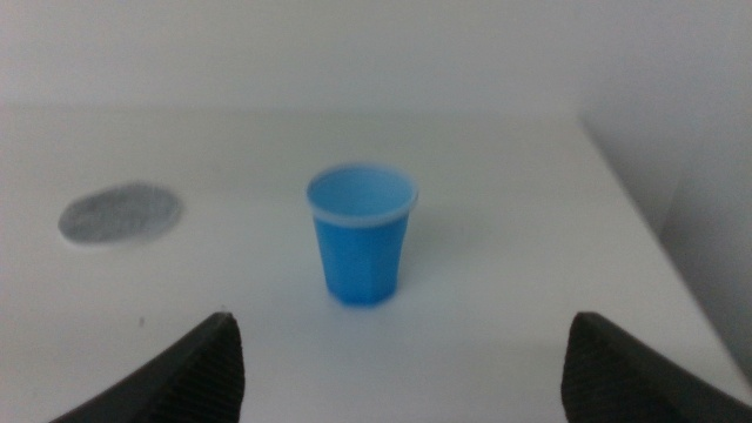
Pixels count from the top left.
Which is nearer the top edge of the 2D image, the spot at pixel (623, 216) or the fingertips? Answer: The spot at pixel (623, 216)
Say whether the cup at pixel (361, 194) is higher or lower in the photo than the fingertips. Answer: Higher
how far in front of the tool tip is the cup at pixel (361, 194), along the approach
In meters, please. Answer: 0.232 m
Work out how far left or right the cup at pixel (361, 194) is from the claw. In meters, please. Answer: Left: 0.016 m
